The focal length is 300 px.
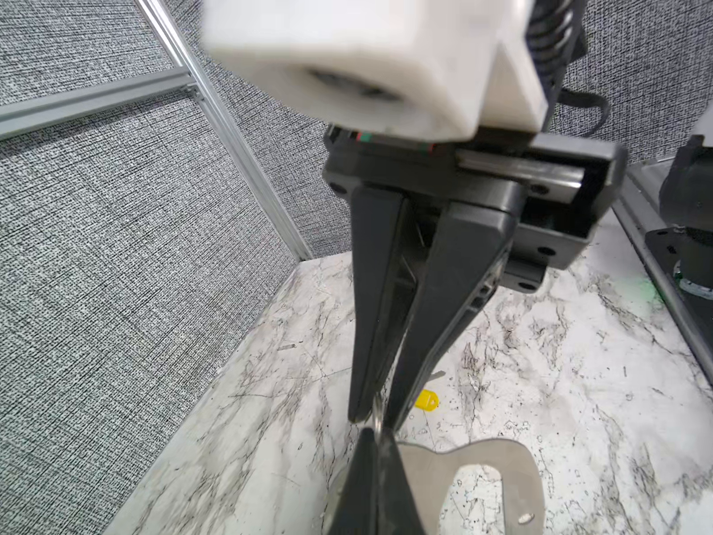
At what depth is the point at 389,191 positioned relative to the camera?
0.332 feet

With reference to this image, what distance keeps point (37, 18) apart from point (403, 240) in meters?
0.73

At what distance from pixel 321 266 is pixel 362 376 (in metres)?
0.67

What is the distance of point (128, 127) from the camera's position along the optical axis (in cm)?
58.7

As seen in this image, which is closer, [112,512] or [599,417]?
[599,417]

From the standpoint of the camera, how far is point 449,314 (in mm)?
92

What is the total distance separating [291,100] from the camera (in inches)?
2.43

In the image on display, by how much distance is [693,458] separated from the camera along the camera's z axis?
0.709 ft

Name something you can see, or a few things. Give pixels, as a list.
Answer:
- yellow-tagged key (426, 399)

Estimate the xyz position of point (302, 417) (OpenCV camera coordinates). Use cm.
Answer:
(-7.6, 20.1, 42.6)

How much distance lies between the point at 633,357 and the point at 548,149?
32.8cm

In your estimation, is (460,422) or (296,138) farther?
(296,138)

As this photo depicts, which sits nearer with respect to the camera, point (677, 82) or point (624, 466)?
point (624, 466)

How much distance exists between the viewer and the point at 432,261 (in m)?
0.09

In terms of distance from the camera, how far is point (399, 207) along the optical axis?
0.10 m

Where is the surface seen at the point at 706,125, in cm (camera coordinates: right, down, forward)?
(30.3, -11.5, 24.4)

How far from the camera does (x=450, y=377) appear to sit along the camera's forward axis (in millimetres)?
367

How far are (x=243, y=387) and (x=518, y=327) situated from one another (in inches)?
18.17
